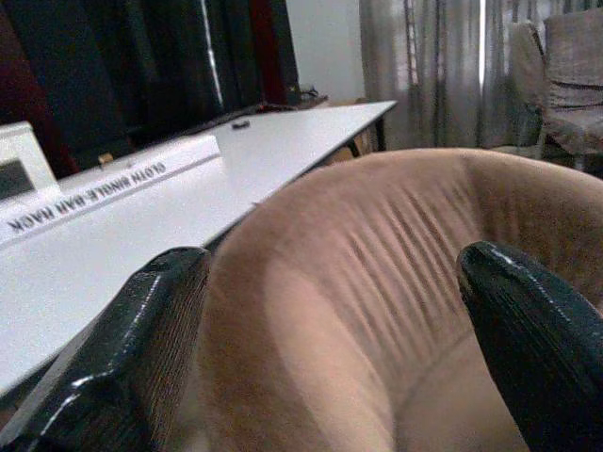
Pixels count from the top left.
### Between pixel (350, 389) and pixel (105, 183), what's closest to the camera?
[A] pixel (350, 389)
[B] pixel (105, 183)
A

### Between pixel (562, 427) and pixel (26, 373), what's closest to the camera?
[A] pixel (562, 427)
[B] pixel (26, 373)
A

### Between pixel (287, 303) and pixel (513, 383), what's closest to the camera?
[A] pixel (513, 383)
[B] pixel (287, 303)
A

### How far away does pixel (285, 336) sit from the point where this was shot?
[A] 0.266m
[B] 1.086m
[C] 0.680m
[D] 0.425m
D

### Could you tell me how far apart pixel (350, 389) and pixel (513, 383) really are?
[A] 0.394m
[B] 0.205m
A

